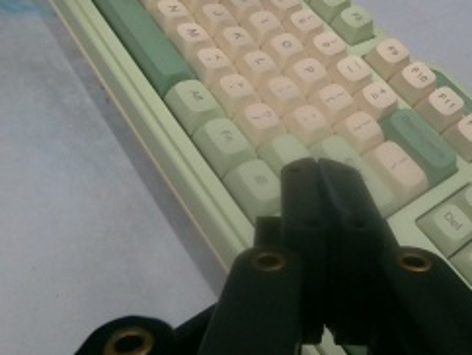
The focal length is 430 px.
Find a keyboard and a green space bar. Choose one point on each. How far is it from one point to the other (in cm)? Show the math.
Keyboard: pixel (258, 77), depth: about 19.0 cm
Green space bar: pixel (153, 51), depth: about 18.4 cm
Offset across the image: about 4.7 cm
Depth offset = 19.0 - 18.4 = 0.6 cm
Distance = sqrt(offset across the image^2 + depth offset^2) = sqrt(4.7^2 + 0.6^2) = 4.7 cm
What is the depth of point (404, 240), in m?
0.163
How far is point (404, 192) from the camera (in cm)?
17.2
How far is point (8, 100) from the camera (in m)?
0.185
